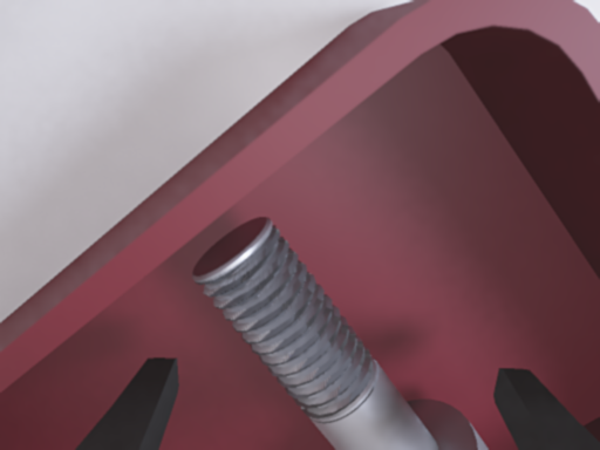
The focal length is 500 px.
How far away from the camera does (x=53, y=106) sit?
11.0cm

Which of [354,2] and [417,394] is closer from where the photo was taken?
[354,2]

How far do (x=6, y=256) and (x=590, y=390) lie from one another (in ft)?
0.515

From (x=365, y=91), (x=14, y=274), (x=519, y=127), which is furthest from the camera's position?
(x=14, y=274)

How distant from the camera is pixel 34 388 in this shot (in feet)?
0.438

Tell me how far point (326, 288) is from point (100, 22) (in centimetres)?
7.8

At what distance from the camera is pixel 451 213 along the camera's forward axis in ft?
0.384

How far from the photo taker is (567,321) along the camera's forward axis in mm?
128

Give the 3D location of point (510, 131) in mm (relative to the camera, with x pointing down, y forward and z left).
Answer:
(-19, 103, -44)

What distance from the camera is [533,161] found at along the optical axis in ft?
0.336

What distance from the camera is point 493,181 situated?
11.4 centimetres

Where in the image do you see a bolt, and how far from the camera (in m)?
(319,348), 0.098 m

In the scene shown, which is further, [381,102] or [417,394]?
[417,394]

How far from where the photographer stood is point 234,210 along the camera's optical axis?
0.116 m

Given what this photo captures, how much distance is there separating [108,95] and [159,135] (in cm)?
1.4

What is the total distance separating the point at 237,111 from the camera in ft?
0.364

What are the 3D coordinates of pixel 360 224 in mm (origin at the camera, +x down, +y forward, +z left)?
(0, 118, -14)
